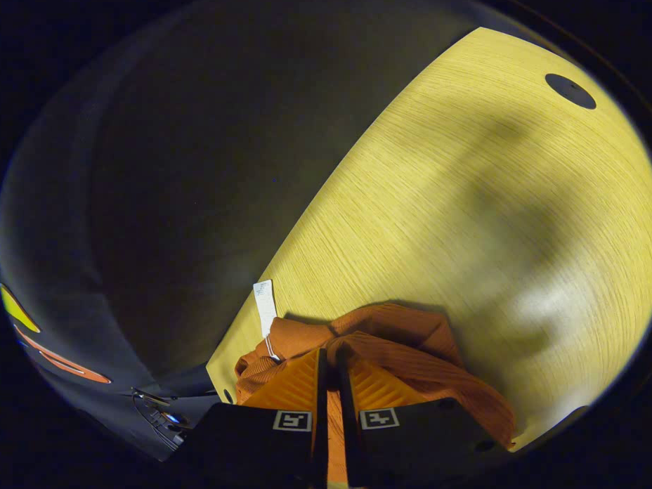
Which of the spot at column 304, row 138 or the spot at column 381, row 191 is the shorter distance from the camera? The spot at column 304, row 138.
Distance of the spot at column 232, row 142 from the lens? ~131 mm.
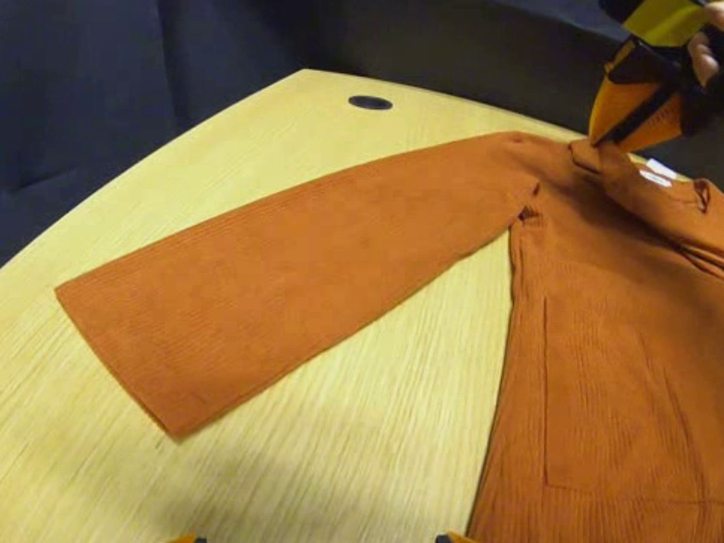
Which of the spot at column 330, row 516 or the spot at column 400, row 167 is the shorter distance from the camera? The spot at column 330, row 516.
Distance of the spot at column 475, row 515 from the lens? ~161 mm.
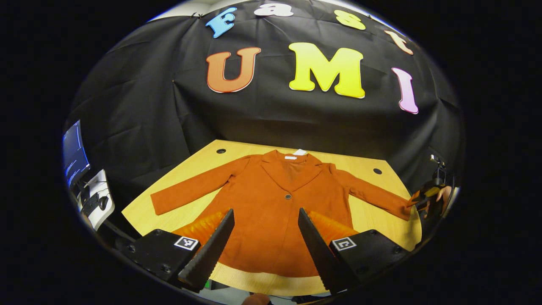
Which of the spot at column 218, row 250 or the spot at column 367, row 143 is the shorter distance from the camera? The spot at column 218, row 250.
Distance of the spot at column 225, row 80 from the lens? ~576 mm.
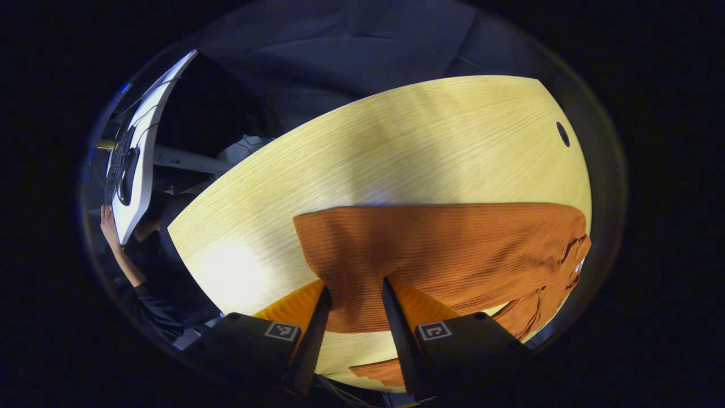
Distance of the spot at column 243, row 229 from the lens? ~129 mm.
